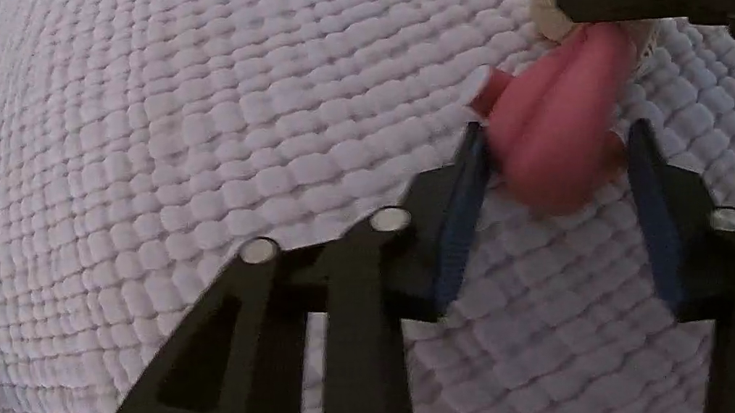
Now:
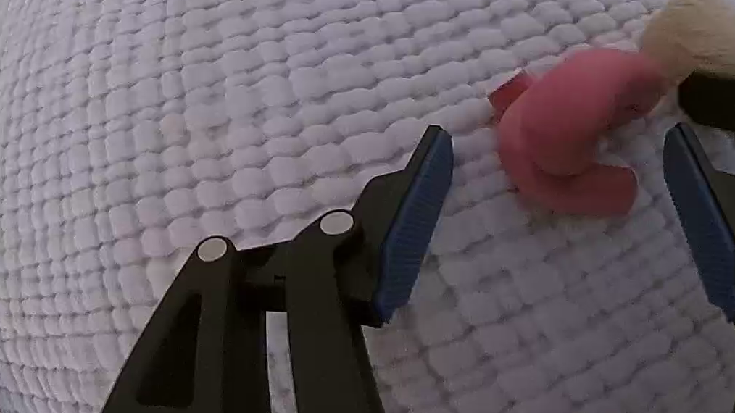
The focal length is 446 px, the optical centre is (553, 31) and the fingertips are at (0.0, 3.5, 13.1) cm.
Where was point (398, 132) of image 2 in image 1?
[340, 154]
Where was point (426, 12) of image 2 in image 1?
[368, 30]
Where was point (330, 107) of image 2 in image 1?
[276, 131]
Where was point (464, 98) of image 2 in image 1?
[403, 117]
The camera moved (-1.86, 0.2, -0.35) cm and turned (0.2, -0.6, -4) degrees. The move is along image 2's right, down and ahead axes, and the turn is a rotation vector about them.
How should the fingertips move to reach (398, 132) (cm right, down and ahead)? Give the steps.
In image 1: (340, 154)
Lens distortion: too large to triangulate
Depth by eye: about 11.6 cm
Right of the camera: about -4.3 cm
Down from the camera: about 2.8 cm
Offset = (right, down, depth) - fingertips = (-4.3, 2.8, 11.6) - (0.0, 3.5, 13.1) = (-4.3, -0.7, -1.5) cm
Between the fingers? maybe
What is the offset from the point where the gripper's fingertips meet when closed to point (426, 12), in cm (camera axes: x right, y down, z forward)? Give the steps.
In image 1: (368, 30)
Lens distortion: too large to triangulate
Depth by eye: about 14.4 cm
Right of the camera = (x - centre x) * depth / focal length = (426 - 553) * 14.4 / 446 = -4.1 cm
Down from the camera = (y - centre y) * depth / focal length = (12 - 31) * 14.4 / 446 = -0.6 cm
Offset = (right, down, depth) - fingertips = (-4.1, -0.6, 14.4) - (0.0, 3.5, 13.1) = (-4.1, -4.1, 1.3) cm
Between the fingers? no
